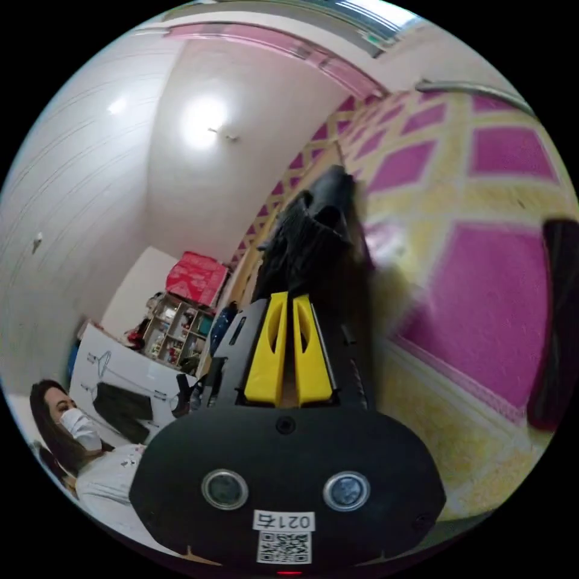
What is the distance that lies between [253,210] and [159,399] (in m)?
3.330

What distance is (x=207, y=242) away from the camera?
2985 millimetres

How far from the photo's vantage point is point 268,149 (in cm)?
156.9

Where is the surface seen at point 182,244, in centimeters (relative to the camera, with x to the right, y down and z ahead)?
(-225.3, -103.5, 306.4)

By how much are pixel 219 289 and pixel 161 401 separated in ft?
7.614

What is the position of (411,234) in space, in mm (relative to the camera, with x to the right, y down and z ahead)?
(202, -100, 233)

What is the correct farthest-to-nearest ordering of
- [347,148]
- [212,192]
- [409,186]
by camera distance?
[212,192] → [347,148] → [409,186]

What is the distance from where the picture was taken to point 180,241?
2.991 meters

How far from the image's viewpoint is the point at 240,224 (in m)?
2.590

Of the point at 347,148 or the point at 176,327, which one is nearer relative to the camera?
the point at 347,148

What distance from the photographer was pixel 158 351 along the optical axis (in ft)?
8.433

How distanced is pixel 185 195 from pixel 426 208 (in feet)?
9.993

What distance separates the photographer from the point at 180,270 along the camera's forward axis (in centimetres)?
302.0

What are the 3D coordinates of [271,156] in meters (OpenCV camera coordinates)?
(-0.231, -1.632, 1.637)

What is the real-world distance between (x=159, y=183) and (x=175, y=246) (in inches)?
58.72

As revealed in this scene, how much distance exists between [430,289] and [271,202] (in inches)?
92.09

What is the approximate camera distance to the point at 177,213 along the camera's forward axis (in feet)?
7.954

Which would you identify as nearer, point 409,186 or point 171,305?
point 409,186

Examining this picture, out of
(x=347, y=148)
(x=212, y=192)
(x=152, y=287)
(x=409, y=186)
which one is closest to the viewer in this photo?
(x=409, y=186)

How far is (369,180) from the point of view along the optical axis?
1.361 ft

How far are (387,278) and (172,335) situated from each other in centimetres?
372.8

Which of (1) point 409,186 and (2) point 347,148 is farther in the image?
(2) point 347,148

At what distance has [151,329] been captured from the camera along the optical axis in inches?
103.68
